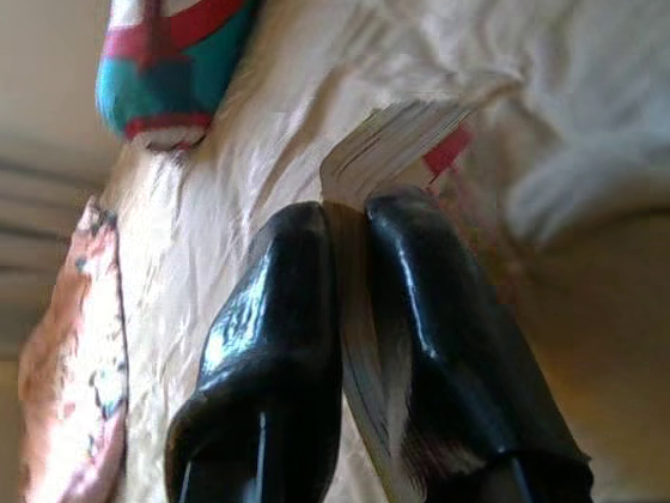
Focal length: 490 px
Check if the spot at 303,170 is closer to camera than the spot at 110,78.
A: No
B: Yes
B

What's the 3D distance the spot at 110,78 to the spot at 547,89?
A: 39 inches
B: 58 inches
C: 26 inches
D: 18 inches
C

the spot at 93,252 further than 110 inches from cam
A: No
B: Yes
A

